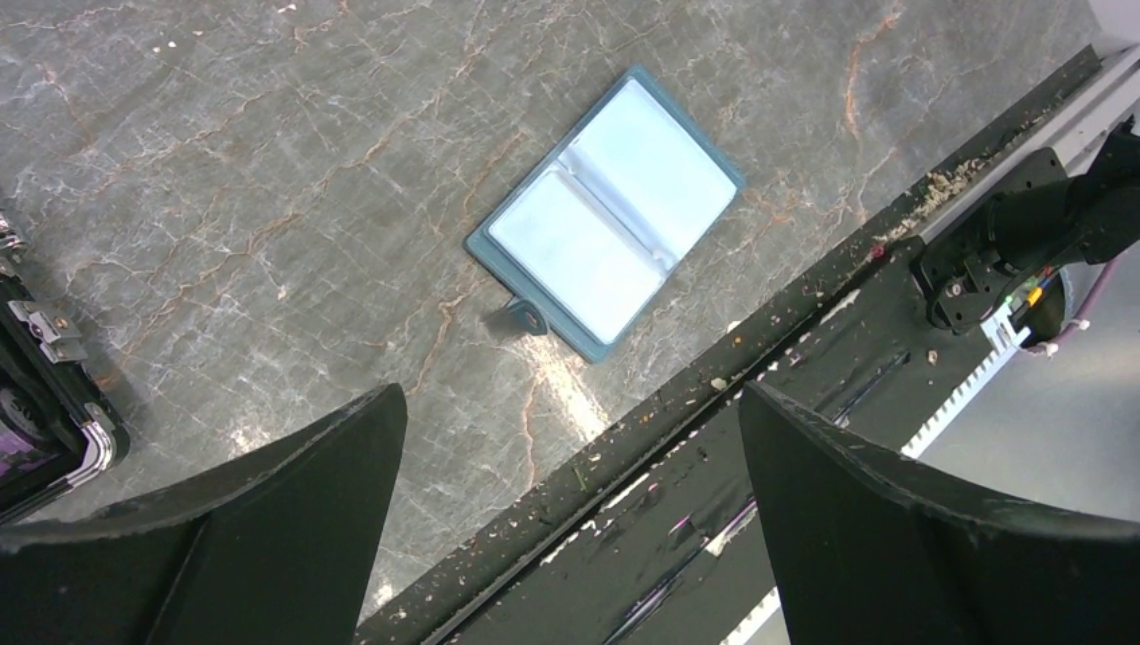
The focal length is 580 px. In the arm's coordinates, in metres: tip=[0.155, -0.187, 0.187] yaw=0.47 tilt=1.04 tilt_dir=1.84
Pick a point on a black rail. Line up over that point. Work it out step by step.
Black rail: at (710, 473)
Where the gripper would land: (468, 398)
Gap right in the image: about 0.150 m
Gap up in the image: about -0.047 m
Image right, in the arm's axes = (cos(yaw), sin(yaw)) = (cos(0.47), sin(0.47)) = (0.892, 0.453)
Image up, in the arm's axes = (-sin(yaw), cos(yaw)) = (-0.453, 0.892)
Move = gap right * image right + gap up * image up = 0.150 * (0.892, 0.453) + (-0.047) * (-0.453, 0.892) = (0.155, 0.026) m
Goal = tip + move = (0.155, -0.187) + (0.155, 0.026) = (0.310, -0.161) m
Length of the move = sqrt(0.155^2 + 0.026^2) = 0.157 m
Already lined up (within 0.02 m)? 0.157 >= 0.02, so no
